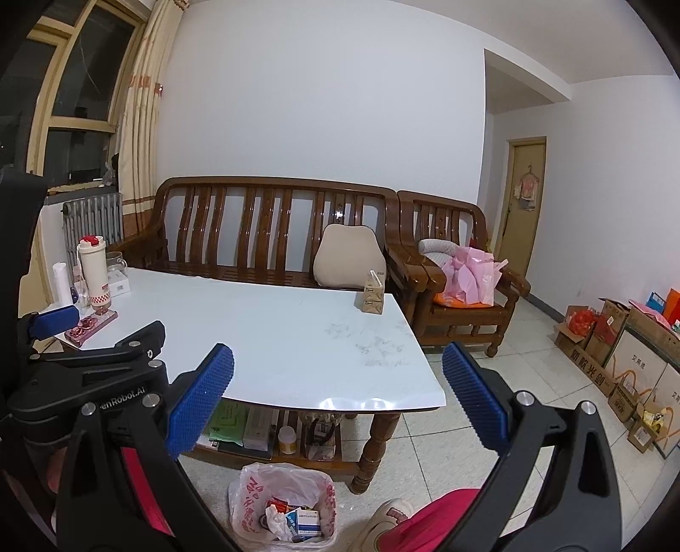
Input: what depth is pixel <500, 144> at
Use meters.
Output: 2.870 m.
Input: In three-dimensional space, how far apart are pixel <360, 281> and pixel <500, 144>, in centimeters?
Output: 321.0 cm or so.
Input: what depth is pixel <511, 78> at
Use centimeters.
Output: Somewhere near 199.9 cm.
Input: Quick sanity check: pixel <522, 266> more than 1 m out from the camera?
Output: Yes
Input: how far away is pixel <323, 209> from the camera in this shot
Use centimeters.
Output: Its depth is about 162.4 cm.
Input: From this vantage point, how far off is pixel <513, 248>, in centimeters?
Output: 282.6 cm, roughly.
